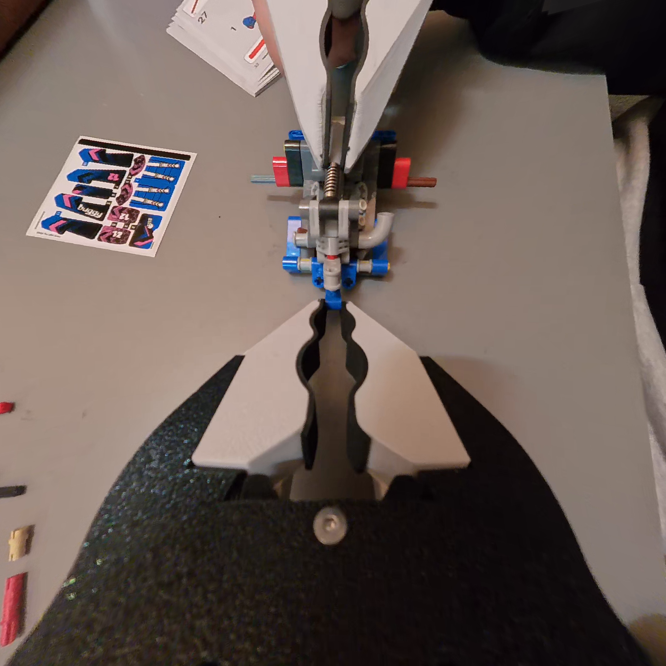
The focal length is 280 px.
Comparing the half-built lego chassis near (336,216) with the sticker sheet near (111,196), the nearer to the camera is the half-built lego chassis.
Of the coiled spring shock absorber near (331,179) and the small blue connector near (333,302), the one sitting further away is the small blue connector.
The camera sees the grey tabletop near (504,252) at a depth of one hundred sixty-three millimetres.
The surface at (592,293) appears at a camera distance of one hundred fifty-five millimetres.
